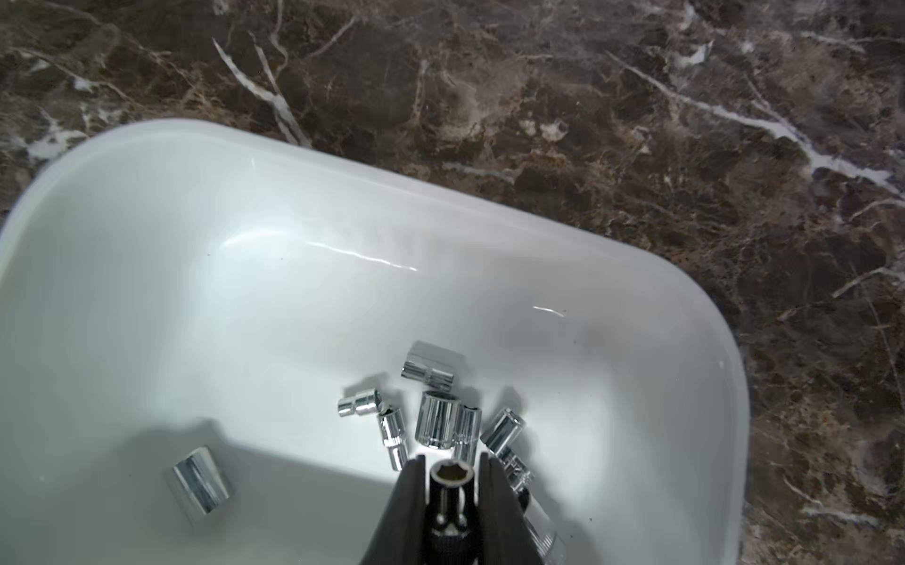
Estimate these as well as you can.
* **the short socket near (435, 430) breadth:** 0.018 meters
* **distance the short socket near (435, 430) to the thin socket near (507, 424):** 0.036 meters
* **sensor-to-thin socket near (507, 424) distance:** 0.159 meters
